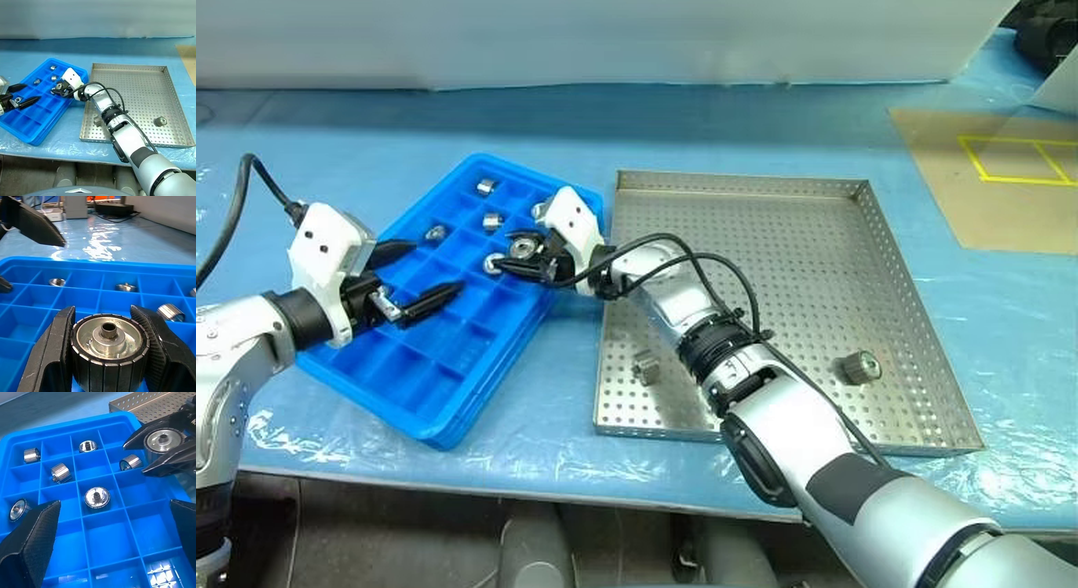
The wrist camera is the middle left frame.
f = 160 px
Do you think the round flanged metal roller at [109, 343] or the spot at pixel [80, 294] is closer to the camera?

round flanged metal roller at [109, 343]

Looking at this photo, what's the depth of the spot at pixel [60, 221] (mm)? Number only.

798

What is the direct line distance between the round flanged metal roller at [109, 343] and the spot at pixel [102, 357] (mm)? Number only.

6

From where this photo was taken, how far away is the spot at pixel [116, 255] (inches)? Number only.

17.2

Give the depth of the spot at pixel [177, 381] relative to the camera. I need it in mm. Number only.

61

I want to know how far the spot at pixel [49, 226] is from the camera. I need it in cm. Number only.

14.2

